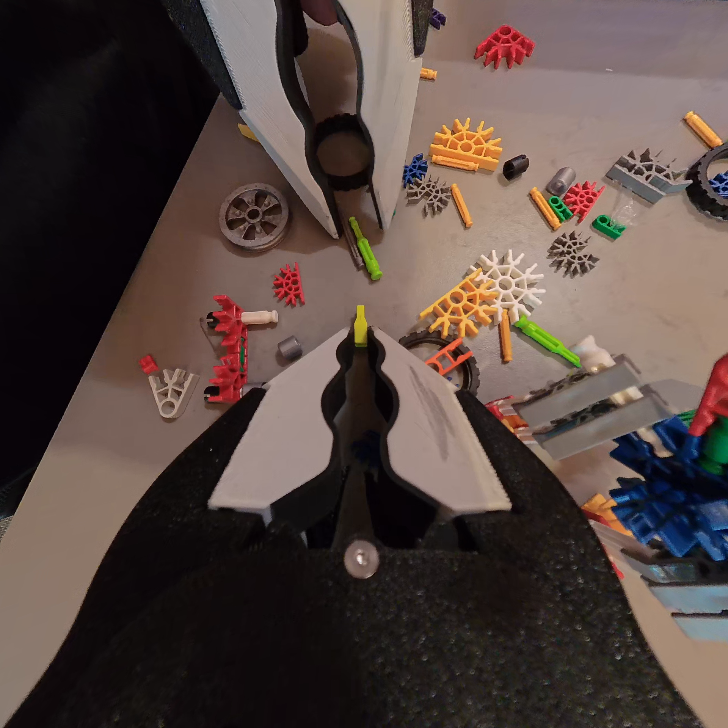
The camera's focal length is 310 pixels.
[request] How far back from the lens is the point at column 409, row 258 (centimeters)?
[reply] Looks like 16.2 cm.
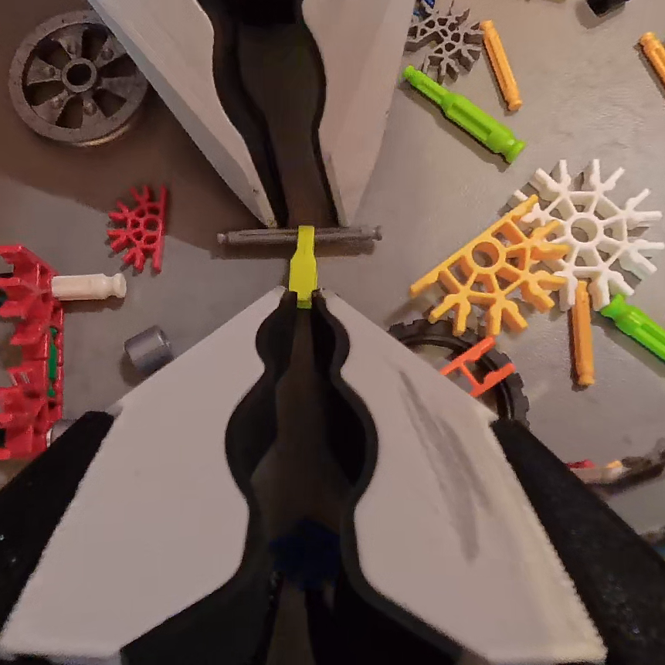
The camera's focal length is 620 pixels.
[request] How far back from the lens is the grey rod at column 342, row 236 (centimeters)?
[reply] Looks like 15.8 cm.
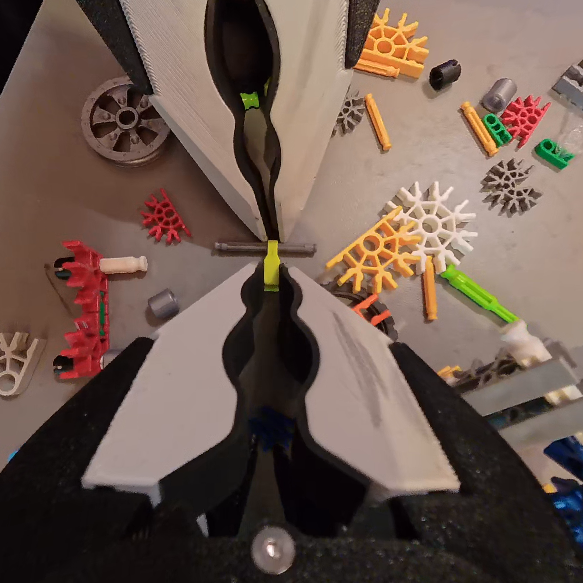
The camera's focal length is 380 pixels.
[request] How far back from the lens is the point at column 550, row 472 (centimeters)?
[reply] Looks like 14.6 cm.
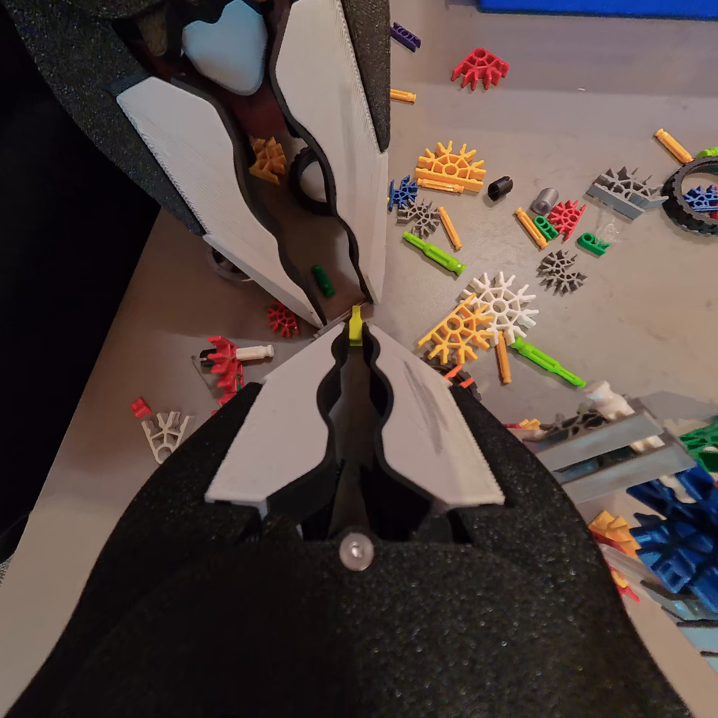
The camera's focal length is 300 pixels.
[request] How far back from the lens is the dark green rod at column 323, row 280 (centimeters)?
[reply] Looks like 15.6 cm.
